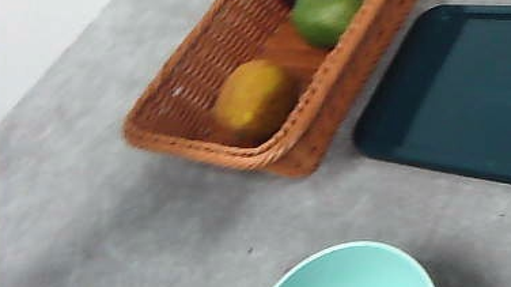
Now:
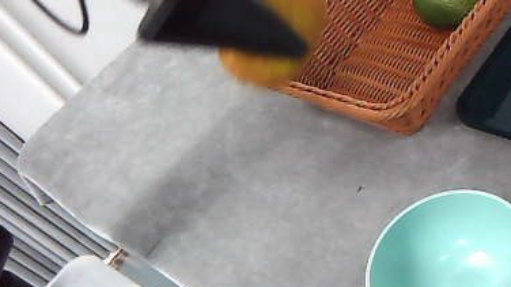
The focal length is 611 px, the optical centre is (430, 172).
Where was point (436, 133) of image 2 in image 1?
[335, 171]
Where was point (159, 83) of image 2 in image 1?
[33, 156]
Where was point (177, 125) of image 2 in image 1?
[50, 202]
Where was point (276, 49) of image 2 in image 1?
moved
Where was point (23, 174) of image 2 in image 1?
out of view
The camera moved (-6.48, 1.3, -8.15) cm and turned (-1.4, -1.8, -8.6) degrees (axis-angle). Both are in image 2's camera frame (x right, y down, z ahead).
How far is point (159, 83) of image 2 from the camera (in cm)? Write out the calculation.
Same point in image 1: (33, 156)
Lens distortion: small
Corrected for the turn = (33, 156) rotated by (1.4, 1.8, 8.6) degrees = (67, 85)
Disparity in x = 67 - 159 = -92 px
Pixels from centre = 67 - 430 = -363 px
Depth = (focal length × move right - pixels from centre × move ahead) / disparity = (611 × (-6.48) - (-363) × (-8.15)) / (-92) = (-3959.28 - 2958.45) / (-92) = -6917.73 / (-92) = 75.2 cm
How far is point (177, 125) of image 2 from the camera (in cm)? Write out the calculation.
Same point in image 1: (50, 202)
Lens distortion: small
Corrected for the turn = (50, 202) rotated by (1.4, 1.8, 8.6) degrees = (77, 132)
Disparity in x = 77 - 177 = -100 px
Pixels from centre = 77 - 430 = -353 px
Depth = (focal length × move right - pixels from centre × move ahead) / disparity = (611 × (-6.48) - (-353) × (-8.15)) / (-100) = (-3959.28 - 2876.95) / (-100) = -6836.23 / (-100) = 68.4 cm
